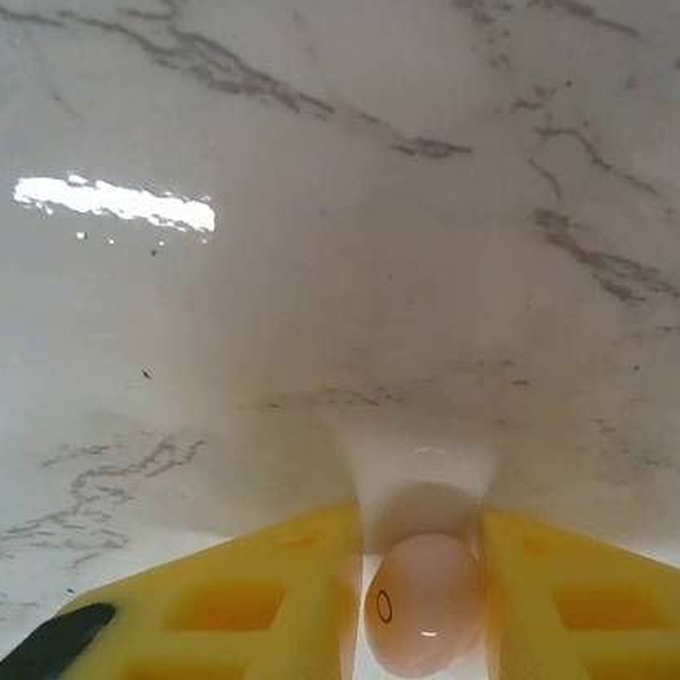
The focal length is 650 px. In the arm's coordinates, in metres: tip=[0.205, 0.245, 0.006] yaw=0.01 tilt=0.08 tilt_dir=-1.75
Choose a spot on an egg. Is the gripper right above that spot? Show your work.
Egg: at (422, 606)
Going straight down, the gripper lands at: (421, 536)
Error right in the picture: about 0.001 m
Error up in the picture: about 0.000 m
Picture right, in the arm's axes = (cos(yaw), sin(yaw)) = (cos(0.01), sin(0.01)) = (1.000, 0.010)
Picture up, in the arm's axes = (-sin(yaw), cos(yaw)) = (-0.010, 1.000)
Move = error right * picture right + error up * picture up = 0.001 * (1.000, 0.010) + 0.000 * (-0.010, 1.000) = (0.001, 0.000) m
Goal = tip + move = (0.205, 0.245) + (0.001, 0.000) = (0.206, 0.245) m
Distance to move = sqrt(0.001^2 + 0.000^2) = 0.001 m
Lined up (within 0.02 m)? 0.001 < 0.02, so yes
